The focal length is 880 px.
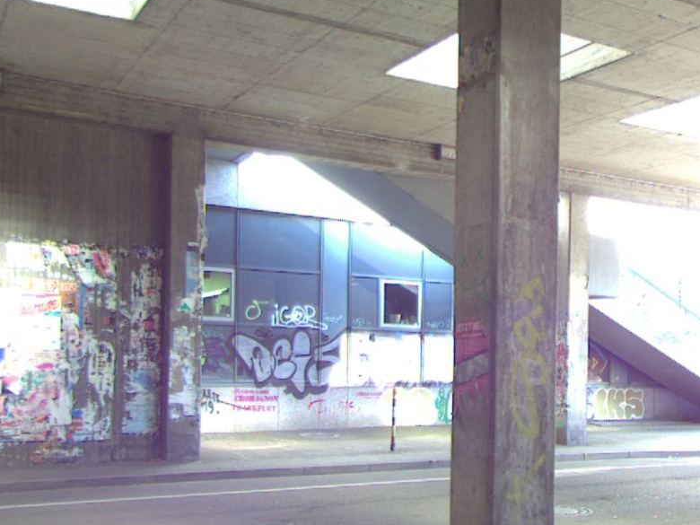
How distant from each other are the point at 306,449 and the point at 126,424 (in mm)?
2670

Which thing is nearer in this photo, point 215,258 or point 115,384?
point 115,384

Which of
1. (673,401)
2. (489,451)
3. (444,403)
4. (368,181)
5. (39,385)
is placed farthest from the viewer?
(673,401)

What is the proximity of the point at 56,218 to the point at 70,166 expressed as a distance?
0.71 m

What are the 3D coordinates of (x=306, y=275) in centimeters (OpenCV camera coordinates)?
(-81, 28, 1756)

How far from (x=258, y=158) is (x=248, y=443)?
5.62 m

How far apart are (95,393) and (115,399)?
27cm

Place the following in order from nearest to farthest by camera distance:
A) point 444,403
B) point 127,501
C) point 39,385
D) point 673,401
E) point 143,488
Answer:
point 444,403 < point 127,501 < point 143,488 < point 39,385 < point 673,401

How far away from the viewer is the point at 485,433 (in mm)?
5234

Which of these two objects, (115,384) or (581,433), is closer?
(115,384)

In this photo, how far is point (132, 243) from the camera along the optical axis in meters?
12.8

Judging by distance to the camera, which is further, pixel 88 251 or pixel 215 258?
pixel 215 258

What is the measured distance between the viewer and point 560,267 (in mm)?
15822

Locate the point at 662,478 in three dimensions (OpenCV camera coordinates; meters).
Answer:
(3.91, 2.58, 10.52)

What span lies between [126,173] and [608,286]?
918cm

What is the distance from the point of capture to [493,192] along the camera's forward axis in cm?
534

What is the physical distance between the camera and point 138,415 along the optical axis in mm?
12660

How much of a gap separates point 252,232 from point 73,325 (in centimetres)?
535

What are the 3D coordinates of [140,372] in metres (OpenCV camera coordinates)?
(-2.90, 1.51, 12.72)

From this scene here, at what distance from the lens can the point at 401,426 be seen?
17.1 m

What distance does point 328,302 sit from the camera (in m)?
17.8

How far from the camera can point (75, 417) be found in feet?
40.4

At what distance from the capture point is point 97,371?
1245 centimetres
